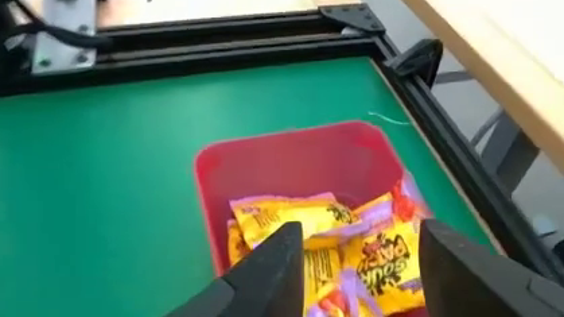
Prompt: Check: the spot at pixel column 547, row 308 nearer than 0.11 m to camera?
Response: Yep

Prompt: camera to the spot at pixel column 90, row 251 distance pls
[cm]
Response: 30.0 cm

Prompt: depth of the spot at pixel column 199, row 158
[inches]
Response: 10.5 in

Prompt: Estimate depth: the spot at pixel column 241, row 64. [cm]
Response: 45.0 cm

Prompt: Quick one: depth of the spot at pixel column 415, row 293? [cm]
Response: 23.5 cm

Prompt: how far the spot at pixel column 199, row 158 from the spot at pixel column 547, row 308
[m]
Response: 0.226 m

